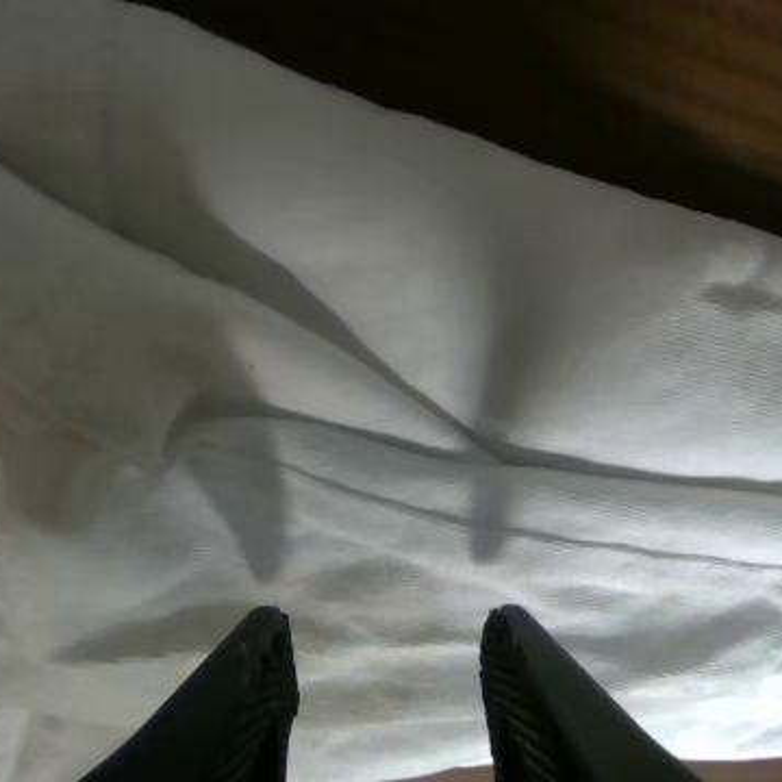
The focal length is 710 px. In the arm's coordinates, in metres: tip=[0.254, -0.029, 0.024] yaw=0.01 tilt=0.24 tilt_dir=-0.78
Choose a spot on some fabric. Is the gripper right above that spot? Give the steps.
Fabric: at (233, 350)
Where the gripper would land: (371, 580)
Gap right in the image: about -0.016 m
Gap up in the image: about 0.038 m
Image right, in the arm's axes = (cos(yaw), sin(yaw)) = (cos(0.01), sin(0.01)) = (1.000, 0.010)
Image up, in the arm's axes = (-sin(yaw), cos(yaw)) = (-0.010, 1.000)
Move = gap right * image right + gap up * image up = -0.016 * (1.000, 0.010) + 0.038 * (-0.010, 1.000) = (-0.016, 0.038) m
Goal = tip + move = (0.254, -0.029) + (-0.016, 0.038) = (0.238, 0.009) m
Distance to move = sqrt((-0.016)^2 + 0.038^2) = 0.041 m
Lined up (within 0.02 m)? 0.041 >= 0.02, so no
